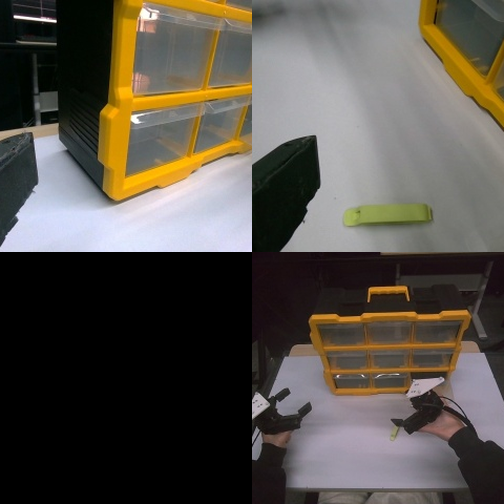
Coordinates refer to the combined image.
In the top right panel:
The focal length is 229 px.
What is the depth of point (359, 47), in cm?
30.1
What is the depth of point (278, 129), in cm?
22.2
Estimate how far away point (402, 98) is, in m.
0.255
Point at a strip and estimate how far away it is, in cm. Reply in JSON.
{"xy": [388, 214], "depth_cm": 17.5}
